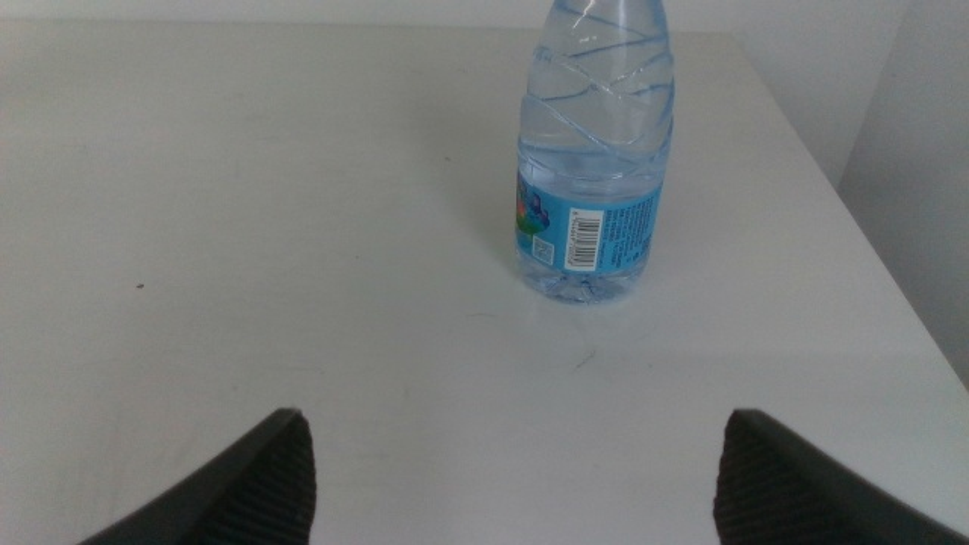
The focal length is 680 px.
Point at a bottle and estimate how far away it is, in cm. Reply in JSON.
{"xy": [597, 103], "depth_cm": 25.3}
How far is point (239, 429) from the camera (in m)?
0.27
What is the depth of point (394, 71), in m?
0.51
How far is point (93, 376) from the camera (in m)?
0.28
